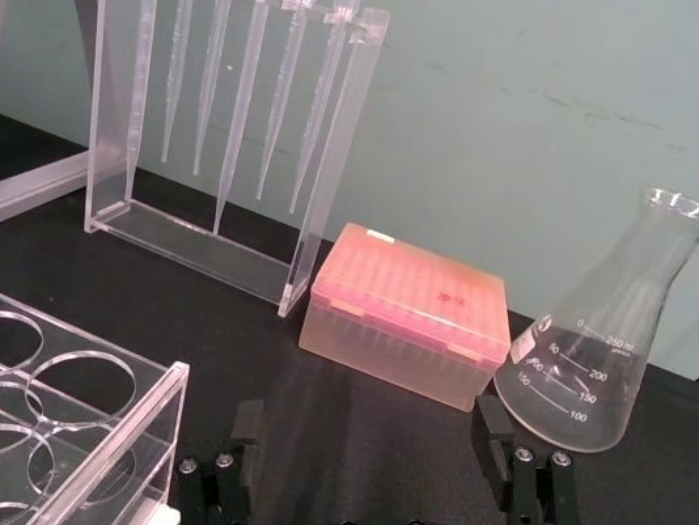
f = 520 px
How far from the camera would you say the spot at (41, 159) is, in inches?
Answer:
17.1 in, roughly.
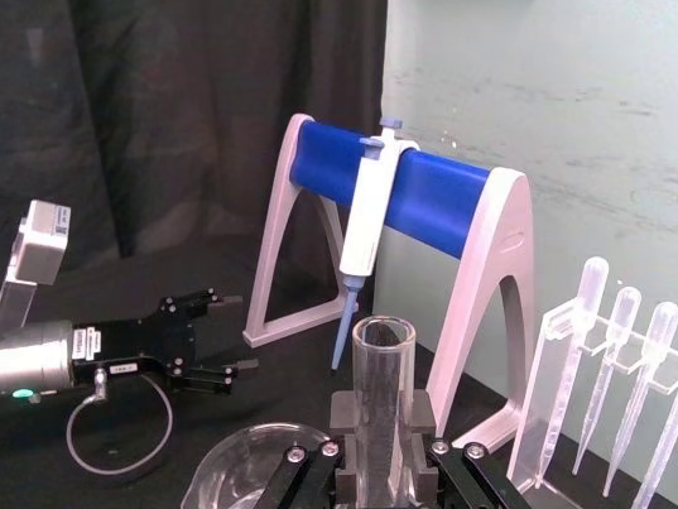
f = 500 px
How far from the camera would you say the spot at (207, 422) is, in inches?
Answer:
19.9 in, roughly.
